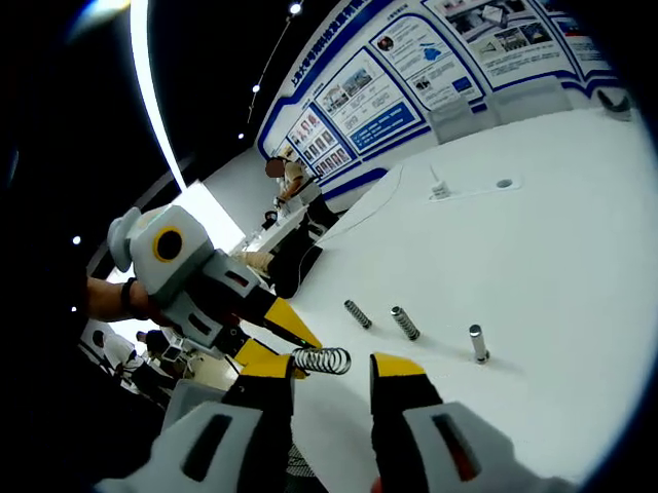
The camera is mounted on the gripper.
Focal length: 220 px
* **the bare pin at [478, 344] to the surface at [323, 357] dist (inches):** 6
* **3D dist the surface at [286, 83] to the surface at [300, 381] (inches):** 142
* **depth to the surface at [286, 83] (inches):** 97
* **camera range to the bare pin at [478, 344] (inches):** 6
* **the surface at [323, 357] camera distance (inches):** 5
